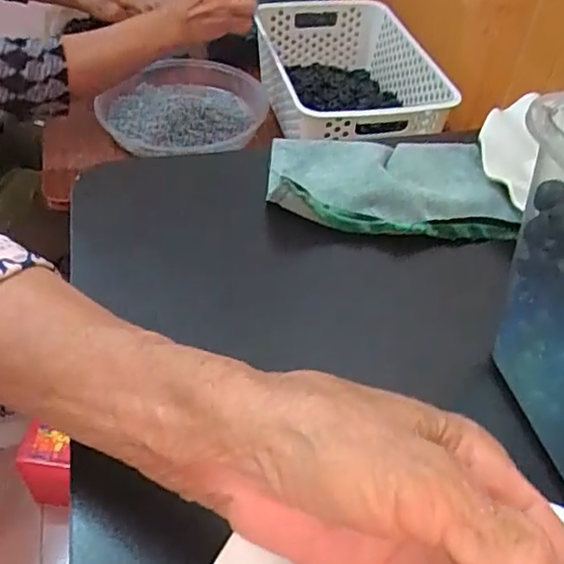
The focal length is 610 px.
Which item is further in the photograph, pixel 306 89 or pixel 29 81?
pixel 306 89

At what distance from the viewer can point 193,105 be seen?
869mm

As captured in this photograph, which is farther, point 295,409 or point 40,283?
point 40,283

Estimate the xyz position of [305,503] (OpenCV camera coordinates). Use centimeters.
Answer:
(0.7, 6.3, 17.4)

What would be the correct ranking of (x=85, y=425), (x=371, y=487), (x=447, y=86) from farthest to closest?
(x=447, y=86), (x=85, y=425), (x=371, y=487)

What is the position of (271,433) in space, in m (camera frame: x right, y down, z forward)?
(-0.003, 0.044, 0.177)

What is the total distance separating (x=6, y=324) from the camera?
0.237 m

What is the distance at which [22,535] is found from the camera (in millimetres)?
1049

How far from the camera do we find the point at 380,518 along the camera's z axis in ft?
0.546

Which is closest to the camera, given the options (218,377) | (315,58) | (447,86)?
(218,377)

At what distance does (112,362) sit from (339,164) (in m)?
0.277

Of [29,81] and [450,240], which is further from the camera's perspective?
[29,81]

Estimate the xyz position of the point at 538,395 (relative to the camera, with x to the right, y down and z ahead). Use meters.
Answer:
(0.128, 0.057, 0.304)

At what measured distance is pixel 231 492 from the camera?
192mm

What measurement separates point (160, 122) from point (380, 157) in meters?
0.506

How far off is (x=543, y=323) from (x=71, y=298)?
0.212 m

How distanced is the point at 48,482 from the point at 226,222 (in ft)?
2.533

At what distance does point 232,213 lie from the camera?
0.445 meters

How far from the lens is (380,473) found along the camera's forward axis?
16.6 centimetres

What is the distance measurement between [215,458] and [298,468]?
0.031 m

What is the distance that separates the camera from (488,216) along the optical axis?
0.410 m

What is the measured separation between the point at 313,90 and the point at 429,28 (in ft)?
0.669

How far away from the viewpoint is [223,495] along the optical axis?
19.5cm
